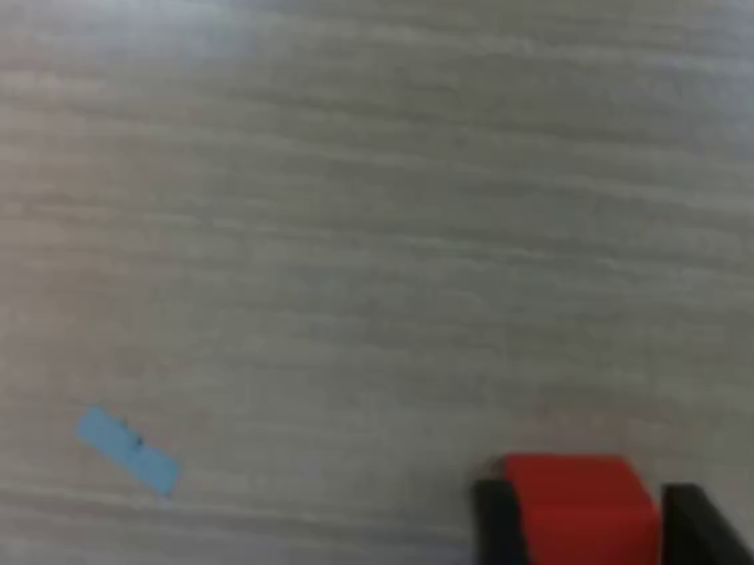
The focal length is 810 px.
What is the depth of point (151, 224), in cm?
16.4
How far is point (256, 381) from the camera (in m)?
0.169
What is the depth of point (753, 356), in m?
0.169
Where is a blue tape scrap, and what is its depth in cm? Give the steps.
Position in the image: (127, 449)
Edges: (82, 415), (174, 483)
Span in pixels = √((174 − 82)² + (483 − 415)²) = 114 px
Physical span ≈ 2.4 cm
Distance from the camera = focal length × physical span ÷ span in pixels = 810 × 2.4 ÷ 114 = 17.1 cm
